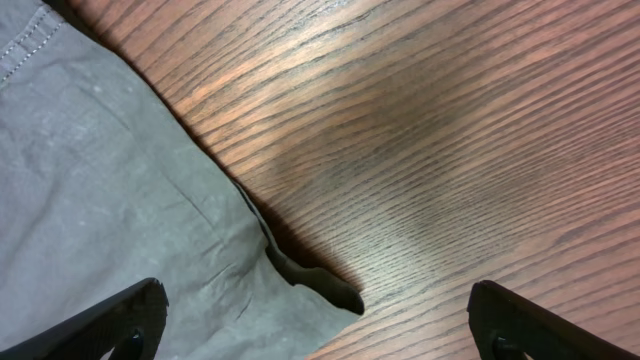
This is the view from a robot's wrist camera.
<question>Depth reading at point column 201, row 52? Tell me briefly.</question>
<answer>About 17.0 cm from the camera.</answer>
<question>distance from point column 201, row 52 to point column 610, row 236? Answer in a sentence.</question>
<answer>It's about 24.3 cm.</answer>
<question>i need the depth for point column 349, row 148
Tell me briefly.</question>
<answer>17.8 cm.</answer>
